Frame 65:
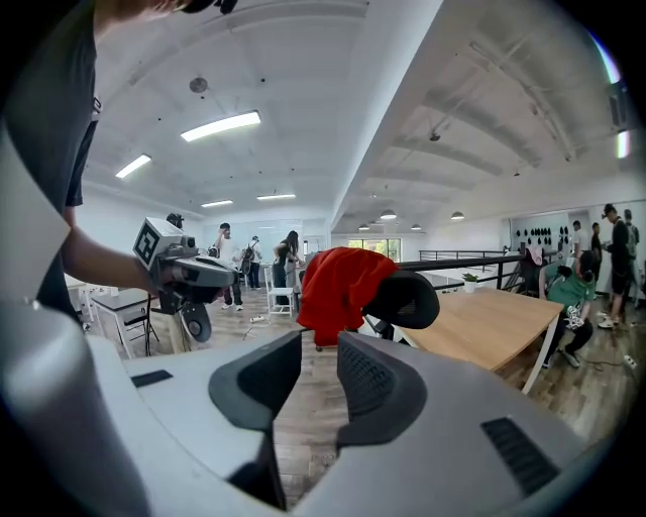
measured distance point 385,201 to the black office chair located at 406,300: 21 feet.
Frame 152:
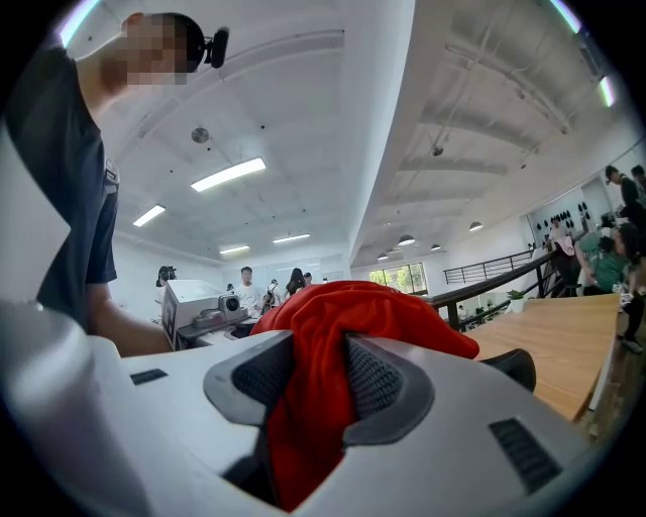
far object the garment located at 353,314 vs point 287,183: Point 287,183.
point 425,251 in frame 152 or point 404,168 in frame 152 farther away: Point 425,251 in frame 152.
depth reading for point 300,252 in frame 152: 19 feet.
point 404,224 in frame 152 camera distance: 18 feet.
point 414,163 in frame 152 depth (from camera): 10 feet.
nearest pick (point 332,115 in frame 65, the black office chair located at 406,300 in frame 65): The black office chair located at 406,300 in frame 65.
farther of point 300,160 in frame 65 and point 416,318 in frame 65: Point 300,160 in frame 65.
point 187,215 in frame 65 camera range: 16 feet.
